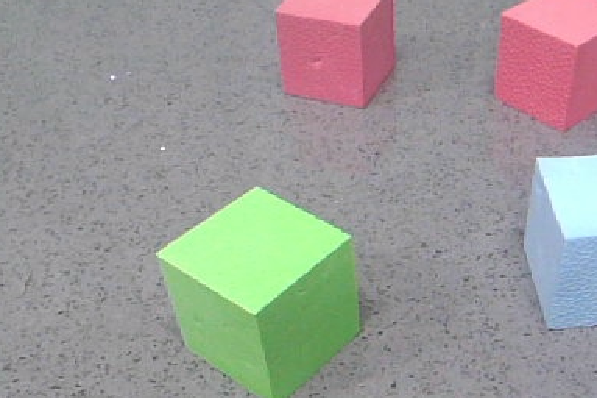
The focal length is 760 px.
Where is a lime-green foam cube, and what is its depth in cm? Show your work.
Pixel: (261, 277)
Endpoints: (204, 221), (330, 357)
Span in the image = √((330 − 204)² + (357 − 221)²) = 185 px
True span ≈ 8.4 cm
Distance from the camera = focal length × true span ÷ span in the image = 760 × 8.4 ÷ 185 = 34.5 cm
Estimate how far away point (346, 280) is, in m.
0.344
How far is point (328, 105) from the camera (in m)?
0.521
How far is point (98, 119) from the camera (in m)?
0.514
